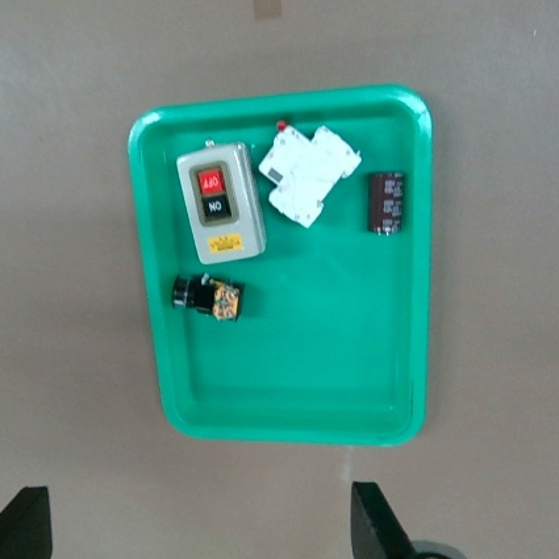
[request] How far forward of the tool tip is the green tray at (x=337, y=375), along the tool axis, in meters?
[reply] 0.349
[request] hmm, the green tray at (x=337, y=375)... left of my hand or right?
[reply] right
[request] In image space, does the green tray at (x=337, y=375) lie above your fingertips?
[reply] yes
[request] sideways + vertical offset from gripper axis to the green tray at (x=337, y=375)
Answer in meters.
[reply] 0.112 to the right, then 0.043 down
